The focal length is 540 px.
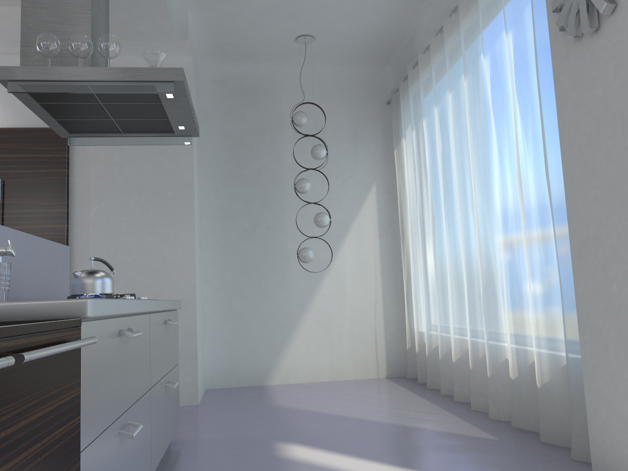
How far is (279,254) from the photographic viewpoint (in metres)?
5.89

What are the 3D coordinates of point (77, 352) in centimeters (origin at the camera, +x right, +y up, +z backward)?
(-64, -32, -148)

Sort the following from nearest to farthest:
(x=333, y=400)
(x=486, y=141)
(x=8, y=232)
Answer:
(x=8, y=232), (x=486, y=141), (x=333, y=400)

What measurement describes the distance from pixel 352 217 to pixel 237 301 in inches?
61.1

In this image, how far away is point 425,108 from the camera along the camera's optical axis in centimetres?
491

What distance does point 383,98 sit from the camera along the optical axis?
625cm

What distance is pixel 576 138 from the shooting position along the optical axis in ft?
8.63

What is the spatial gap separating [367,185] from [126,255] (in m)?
2.70

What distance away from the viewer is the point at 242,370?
18.7 feet

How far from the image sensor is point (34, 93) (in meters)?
2.92

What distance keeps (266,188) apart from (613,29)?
4.05 meters

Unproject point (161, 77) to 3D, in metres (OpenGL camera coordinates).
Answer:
(-0.79, 0.81, -2.80)

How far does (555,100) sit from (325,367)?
12.6 ft

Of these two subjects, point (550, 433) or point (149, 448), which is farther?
point (550, 433)

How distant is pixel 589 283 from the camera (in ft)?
8.43

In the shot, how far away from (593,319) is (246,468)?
1902 mm

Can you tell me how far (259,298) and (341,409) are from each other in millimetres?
1830

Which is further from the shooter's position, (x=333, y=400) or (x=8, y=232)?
(x=333, y=400)

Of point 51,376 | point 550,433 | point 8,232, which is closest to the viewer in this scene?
point 51,376

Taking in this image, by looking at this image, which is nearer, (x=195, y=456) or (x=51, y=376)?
(x=51, y=376)

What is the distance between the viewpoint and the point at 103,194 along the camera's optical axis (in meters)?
4.89

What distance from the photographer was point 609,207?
2408mm

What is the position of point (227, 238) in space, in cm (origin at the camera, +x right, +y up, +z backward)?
(-93, -4, -584)
